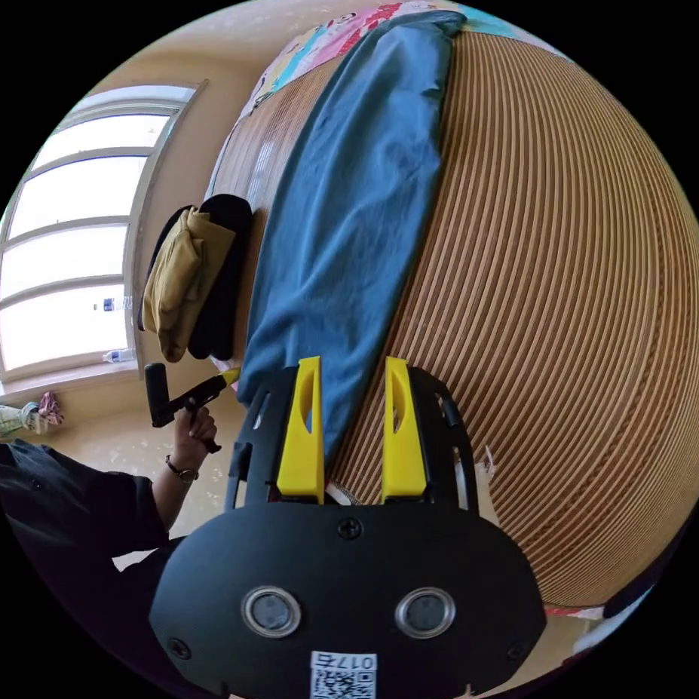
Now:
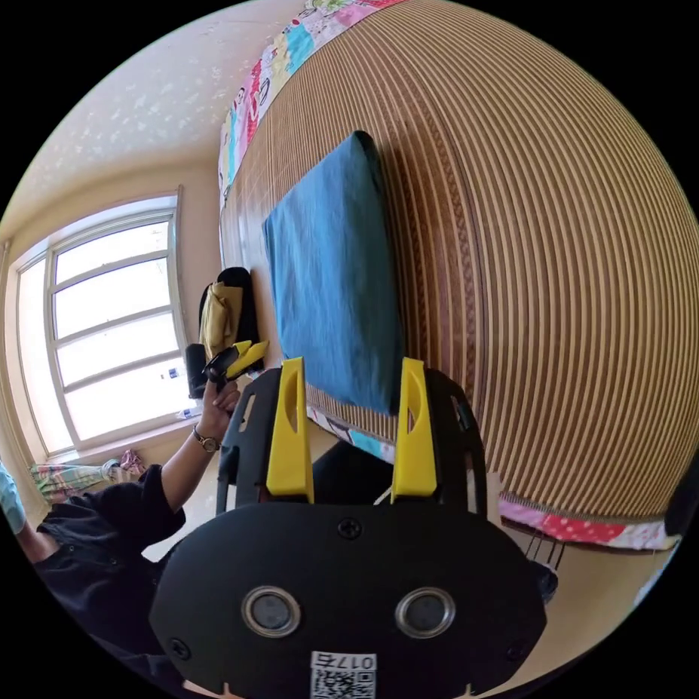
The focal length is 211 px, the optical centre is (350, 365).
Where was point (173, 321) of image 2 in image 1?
[126, 238]
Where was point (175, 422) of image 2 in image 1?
[100, 364]
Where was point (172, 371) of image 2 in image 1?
[108, 302]
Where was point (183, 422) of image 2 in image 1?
[109, 366]
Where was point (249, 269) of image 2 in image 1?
[254, 208]
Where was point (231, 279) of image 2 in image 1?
[224, 214]
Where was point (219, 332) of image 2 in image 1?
[178, 292]
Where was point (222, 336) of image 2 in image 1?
[181, 299]
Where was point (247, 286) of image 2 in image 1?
[243, 233]
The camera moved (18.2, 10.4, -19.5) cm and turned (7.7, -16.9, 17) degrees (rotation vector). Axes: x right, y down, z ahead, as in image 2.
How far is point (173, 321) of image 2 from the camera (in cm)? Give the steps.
In image 1: (126, 238)
Lens distortion: too large to triangulate
Depth ~ 139.9 cm
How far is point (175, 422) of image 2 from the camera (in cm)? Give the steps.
In image 1: (100, 364)
Lens distortion: too large to triangulate
Depth ~ 143.7 cm
